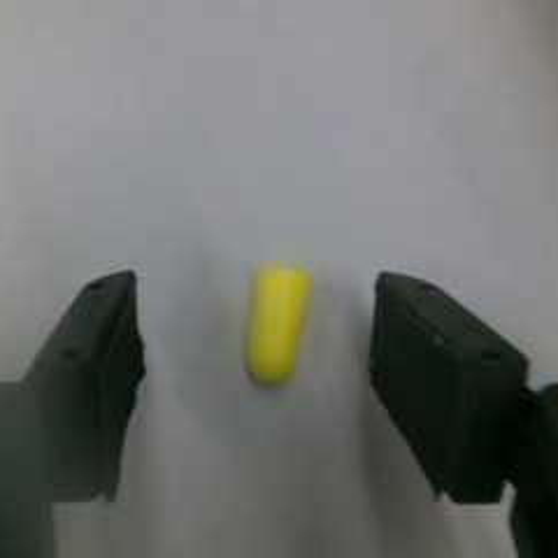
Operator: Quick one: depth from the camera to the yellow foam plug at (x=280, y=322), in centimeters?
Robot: 10.8 centimeters.
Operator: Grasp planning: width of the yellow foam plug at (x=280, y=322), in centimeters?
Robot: 1.2 centimeters.
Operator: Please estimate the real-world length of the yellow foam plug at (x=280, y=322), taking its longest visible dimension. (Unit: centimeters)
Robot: 2.5 centimeters.
